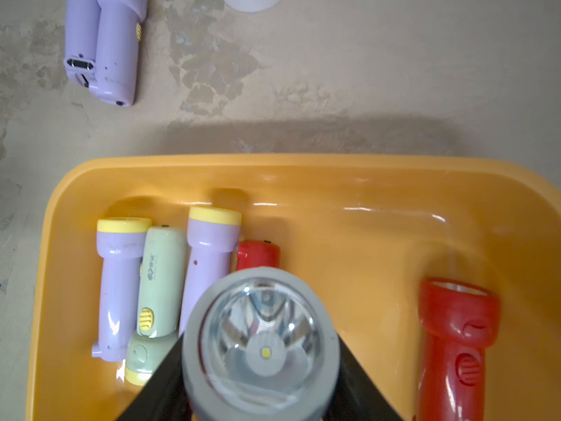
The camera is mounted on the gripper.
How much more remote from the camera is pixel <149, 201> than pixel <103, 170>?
6.2 cm
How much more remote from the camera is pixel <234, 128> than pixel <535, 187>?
9.4 cm
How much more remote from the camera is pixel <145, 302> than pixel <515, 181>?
4.9 cm
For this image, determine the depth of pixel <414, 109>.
22.2 cm
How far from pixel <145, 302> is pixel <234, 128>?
17.2 cm
